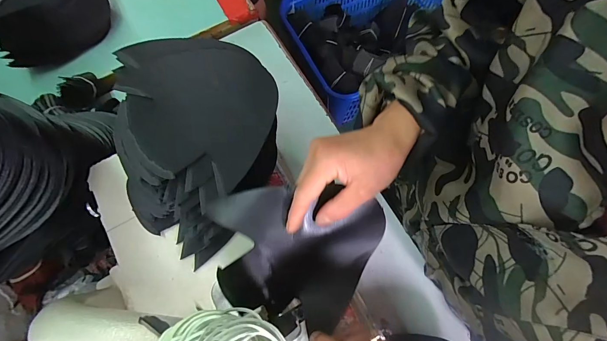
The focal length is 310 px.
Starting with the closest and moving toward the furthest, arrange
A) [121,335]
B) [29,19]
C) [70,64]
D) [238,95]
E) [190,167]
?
[121,335] → [190,167] → [238,95] → [29,19] → [70,64]

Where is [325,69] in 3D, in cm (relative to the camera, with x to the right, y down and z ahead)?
(7.6, -35.5, 109.3)

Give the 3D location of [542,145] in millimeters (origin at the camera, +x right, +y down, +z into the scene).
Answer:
(169, -18, 217)

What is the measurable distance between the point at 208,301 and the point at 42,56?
564mm

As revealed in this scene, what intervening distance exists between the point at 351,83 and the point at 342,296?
0.883m

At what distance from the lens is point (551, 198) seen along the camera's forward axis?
214mm

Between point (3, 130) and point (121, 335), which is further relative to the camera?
point (3, 130)

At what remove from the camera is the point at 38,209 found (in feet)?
1.033

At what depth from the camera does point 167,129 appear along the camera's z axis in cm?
34.6

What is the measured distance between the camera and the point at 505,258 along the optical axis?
0.264 m

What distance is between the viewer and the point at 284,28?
1.156 m

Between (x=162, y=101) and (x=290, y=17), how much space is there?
0.971 metres

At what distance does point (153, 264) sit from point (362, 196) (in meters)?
0.253

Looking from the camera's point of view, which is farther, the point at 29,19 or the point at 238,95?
the point at 29,19

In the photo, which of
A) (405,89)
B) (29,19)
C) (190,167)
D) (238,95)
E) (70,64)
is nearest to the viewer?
(405,89)

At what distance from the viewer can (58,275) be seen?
451mm

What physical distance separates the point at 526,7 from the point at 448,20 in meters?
0.079

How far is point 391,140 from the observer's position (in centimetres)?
27.6

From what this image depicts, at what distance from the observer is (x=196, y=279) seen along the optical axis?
35.0cm

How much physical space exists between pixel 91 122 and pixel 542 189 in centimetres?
55.4

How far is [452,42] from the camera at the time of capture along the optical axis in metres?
0.312

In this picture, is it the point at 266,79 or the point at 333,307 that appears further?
the point at 266,79

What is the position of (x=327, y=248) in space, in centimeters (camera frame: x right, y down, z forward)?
(2.5, 8.4, 33.0)
